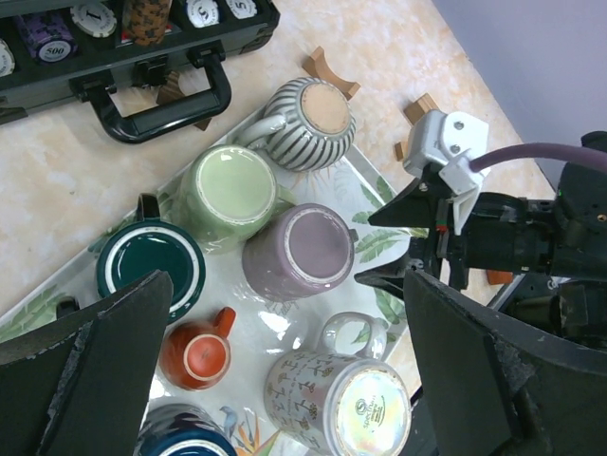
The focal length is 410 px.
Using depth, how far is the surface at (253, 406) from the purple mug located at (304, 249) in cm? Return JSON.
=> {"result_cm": 16.7}
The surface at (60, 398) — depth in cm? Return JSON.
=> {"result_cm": 7.5}
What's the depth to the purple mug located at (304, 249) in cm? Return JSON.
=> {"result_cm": 37.1}
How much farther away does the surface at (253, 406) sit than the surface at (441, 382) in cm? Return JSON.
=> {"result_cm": 28.7}
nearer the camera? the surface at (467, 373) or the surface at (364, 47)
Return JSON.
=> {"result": "surface at (467, 373)"}
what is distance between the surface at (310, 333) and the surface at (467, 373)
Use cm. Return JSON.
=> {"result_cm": 35.7}
